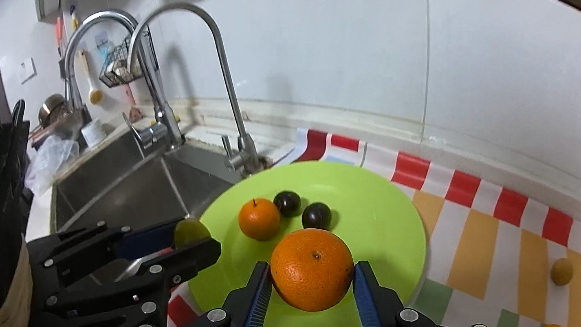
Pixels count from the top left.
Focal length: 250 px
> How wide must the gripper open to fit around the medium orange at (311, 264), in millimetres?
38 mm.
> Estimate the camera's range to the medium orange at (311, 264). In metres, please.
0.106 m.
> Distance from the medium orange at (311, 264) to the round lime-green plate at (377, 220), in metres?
0.141 m.
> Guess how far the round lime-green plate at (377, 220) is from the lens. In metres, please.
0.232 m.
